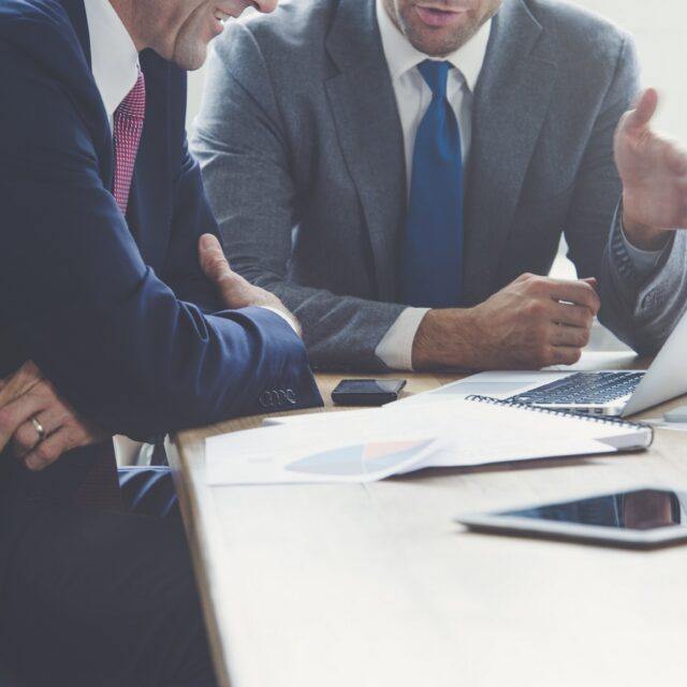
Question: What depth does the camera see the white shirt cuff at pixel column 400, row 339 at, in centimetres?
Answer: 201.8 centimetres.

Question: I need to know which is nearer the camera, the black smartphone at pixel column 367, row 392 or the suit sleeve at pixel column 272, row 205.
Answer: The black smartphone.

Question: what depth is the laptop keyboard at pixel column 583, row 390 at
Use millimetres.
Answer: 1789 millimetres.

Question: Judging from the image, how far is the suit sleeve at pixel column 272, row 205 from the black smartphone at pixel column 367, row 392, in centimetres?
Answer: 54.0 centimetres.

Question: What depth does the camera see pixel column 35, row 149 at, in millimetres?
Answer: 1623 millimetres.

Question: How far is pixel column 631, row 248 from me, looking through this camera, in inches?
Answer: 82.2 inches.

